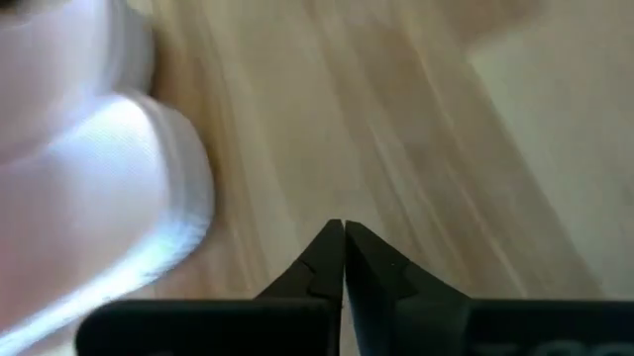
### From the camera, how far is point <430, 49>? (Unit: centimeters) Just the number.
11.9

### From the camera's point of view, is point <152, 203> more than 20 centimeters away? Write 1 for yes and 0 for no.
0

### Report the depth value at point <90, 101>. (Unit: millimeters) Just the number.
144

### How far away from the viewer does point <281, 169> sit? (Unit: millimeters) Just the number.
131

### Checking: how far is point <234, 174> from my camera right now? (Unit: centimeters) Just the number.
13.8

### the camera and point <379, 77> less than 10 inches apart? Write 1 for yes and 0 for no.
1

